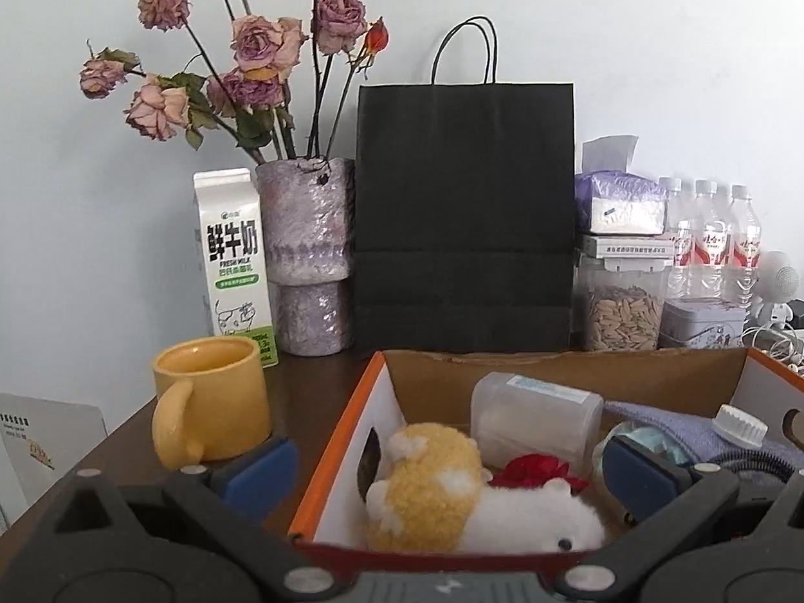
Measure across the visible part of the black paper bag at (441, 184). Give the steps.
Physical size: about 24.7 cm
Endpoints: (355, 183), (572, 186)
Size in the image = sqrt((572 - 355)^2 + (186 - 183)^2) = 217 px
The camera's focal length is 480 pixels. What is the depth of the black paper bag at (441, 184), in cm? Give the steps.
Distance = focal length * physical size / size in the image = 480 * 24.7 / 217 = 54.6 cm
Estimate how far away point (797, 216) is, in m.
0.631
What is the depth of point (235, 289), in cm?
49.8
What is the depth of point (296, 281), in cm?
53.9
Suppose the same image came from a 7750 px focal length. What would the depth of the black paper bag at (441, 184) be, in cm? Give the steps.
Distance = focal length * physical size / size in the image = 7750 * 24.7 / 217 = 882.1 cm
